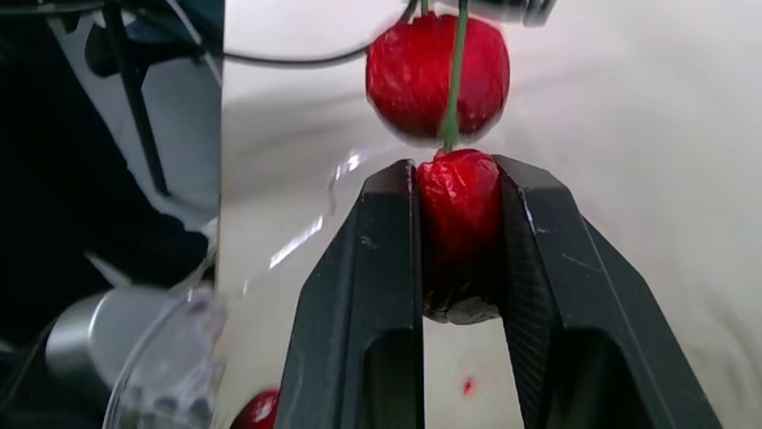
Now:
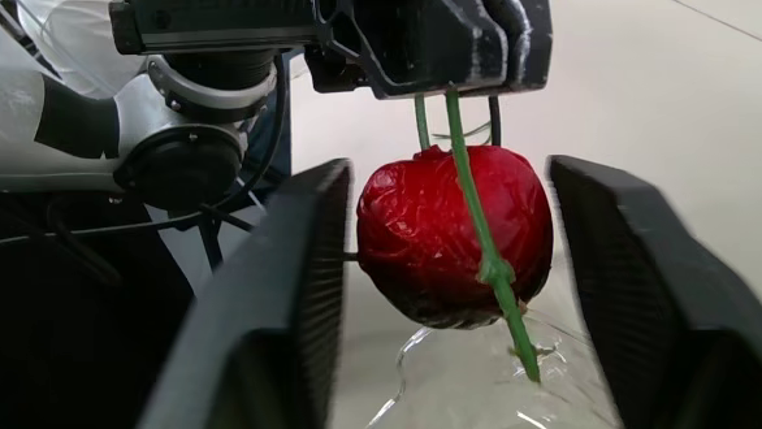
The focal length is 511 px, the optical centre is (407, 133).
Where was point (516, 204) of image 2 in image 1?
moved
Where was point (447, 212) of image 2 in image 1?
moved
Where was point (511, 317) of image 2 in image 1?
moved
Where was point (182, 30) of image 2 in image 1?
moved
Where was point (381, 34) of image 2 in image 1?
on the gripper
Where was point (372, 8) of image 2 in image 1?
on the gripper
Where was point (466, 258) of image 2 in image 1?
moved
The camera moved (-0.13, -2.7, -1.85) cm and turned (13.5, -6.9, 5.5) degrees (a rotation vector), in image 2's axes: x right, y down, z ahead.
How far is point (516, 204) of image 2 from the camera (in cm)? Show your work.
Same point in image 1: it moved, so can't triangulate
Depth ~ 8.3 cm
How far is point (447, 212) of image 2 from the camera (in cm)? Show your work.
Same point in image 1: it moved, so can't triangulate
Depth ~ 8.2 cm
